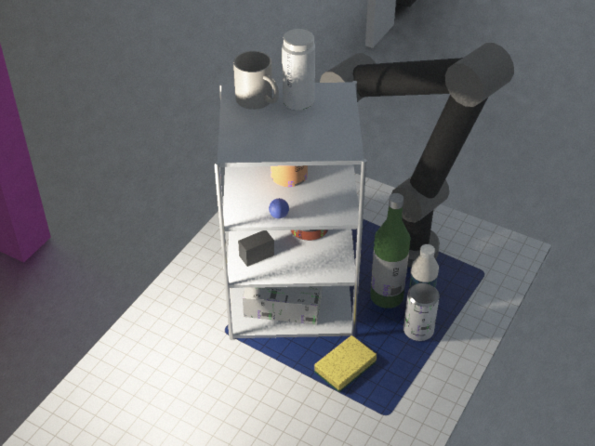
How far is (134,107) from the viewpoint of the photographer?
13.418ft

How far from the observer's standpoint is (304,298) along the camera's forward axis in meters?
2.035

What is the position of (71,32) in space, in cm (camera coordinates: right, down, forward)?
(-108.7, -91.7, 451.8)

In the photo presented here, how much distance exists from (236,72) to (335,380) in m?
0.660

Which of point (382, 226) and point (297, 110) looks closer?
point (297, 110)

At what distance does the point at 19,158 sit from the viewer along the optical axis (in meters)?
3.195

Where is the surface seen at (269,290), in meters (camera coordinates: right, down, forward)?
(-0.062, 0.147, 2.053)

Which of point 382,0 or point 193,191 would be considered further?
point 382,0

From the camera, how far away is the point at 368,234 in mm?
2281

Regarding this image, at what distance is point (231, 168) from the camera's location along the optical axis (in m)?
1.941

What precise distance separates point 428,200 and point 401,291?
21.1 cm

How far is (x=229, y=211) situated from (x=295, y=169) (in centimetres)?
15.5

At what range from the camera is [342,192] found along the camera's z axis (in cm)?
188.8

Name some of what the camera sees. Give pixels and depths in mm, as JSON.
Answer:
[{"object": "ball", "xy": [279, 208], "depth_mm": 1806}, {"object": "can", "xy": [421, 311], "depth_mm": 1972}]

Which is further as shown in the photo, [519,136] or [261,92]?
[519,136]

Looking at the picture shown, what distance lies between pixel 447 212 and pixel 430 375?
50.8 cm

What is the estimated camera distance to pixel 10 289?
3.330m

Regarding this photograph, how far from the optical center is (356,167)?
3799 mm
